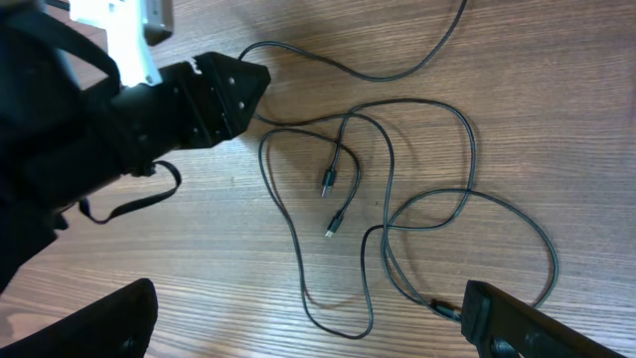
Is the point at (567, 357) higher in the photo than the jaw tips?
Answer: No.
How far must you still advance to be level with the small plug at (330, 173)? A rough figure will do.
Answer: Projected onto the approach axis, the distance from the fingertips to the small plug at (330, 173) comes to 0.24 m.
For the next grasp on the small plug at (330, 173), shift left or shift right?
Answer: To bring the tool in line with the small plug at (330, 173), nudge it right.
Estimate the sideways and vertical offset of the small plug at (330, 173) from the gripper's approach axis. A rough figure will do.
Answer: The alignment correction needed for the small plug at (330, 173) in the gripper frame is 0.01 m to the right and 0.06 m down.
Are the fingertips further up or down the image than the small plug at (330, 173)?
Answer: In the image, the fingertips appear further down.
